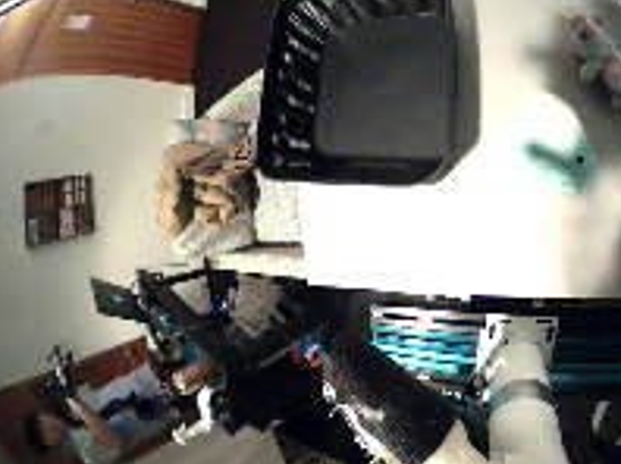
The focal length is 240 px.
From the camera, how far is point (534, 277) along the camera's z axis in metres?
0.248

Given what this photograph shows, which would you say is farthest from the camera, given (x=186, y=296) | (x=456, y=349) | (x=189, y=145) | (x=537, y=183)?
(x=186, y=296)

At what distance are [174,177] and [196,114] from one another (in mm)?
1988

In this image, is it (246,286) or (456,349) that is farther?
(246,286)

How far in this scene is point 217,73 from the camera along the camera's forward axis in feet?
6.688

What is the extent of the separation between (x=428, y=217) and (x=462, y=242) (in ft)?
0.220

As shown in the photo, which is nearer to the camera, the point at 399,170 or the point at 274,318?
the point at 399,170

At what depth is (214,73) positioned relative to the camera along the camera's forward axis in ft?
6.815

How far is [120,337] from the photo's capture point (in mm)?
1684

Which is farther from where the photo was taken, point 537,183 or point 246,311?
point 246,311

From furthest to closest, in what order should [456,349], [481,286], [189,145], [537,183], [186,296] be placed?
[186,296] > [189,145] > [456,349] > [481,286] > [537,183]

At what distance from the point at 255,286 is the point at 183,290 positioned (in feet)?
4.770

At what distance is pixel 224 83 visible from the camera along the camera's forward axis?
196.9 centimetres

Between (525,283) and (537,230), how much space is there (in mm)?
81

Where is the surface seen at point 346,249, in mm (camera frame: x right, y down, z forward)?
(69, 32, 447)

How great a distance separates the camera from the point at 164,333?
107.2 cm

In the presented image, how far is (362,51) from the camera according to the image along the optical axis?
38.3 cm

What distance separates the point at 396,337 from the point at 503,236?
0.293 meters

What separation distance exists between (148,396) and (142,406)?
0.433 feet

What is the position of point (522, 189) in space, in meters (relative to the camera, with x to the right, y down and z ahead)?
(0.295, -0.071, 0.256)

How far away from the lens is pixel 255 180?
111.5 cm

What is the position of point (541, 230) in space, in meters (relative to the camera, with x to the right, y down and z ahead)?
(0.322, -0.014, 0.241)

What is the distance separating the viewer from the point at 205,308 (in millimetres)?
2411
